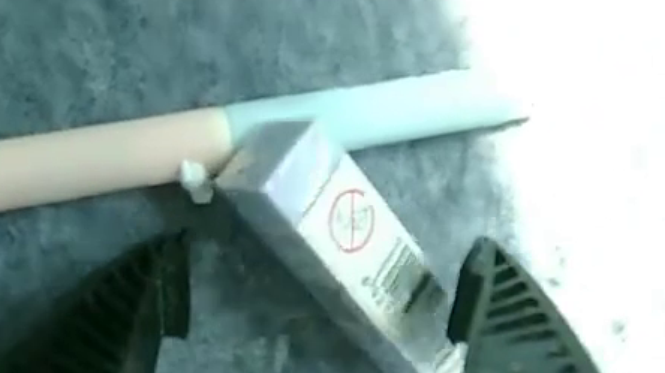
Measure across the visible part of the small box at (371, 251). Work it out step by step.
Actual span ≈ 2.2 cm
Endpoints: (318, 300), (401, 224)
Span in pixels = √((401 - 318)² + (300 - 224)²) = 113 px
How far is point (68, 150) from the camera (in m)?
0.12
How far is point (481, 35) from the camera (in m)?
0.15
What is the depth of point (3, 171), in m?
0.12
